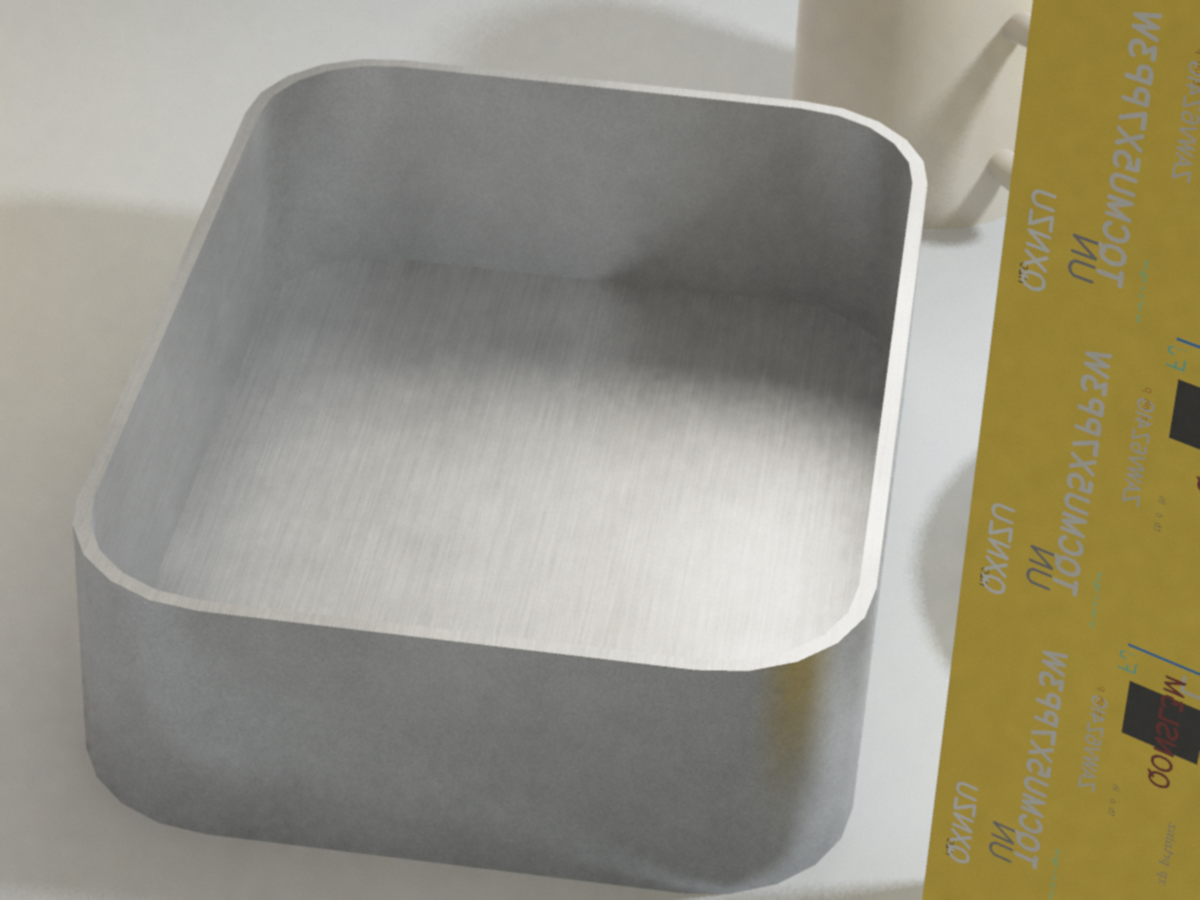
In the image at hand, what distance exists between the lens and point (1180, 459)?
0.726 meters

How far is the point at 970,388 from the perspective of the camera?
105.5 cm

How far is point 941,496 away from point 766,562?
0.207ft

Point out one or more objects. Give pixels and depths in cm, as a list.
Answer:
- bin [510,466]: 100.9 cm

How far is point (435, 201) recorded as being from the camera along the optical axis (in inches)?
42.53

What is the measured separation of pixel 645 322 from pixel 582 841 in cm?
24.3

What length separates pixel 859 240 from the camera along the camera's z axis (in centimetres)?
105.9

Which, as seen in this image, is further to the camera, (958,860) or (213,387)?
(213,387)

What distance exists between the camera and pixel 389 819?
873 millimetres

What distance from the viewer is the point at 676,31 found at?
1.222 metres

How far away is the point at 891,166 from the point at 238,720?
28.4cm

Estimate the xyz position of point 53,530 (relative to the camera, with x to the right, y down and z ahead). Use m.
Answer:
(-0.149, 0.022, 0.982)

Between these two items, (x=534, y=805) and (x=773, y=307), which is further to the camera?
(x=773, y=307)

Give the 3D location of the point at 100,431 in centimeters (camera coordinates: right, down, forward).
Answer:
(-14.2, -0.5, 102.0)

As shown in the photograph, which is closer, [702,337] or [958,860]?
[958,860]

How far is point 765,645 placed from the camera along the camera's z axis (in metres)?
0.948

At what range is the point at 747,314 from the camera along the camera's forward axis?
1076 mm

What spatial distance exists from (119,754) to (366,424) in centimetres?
17.0
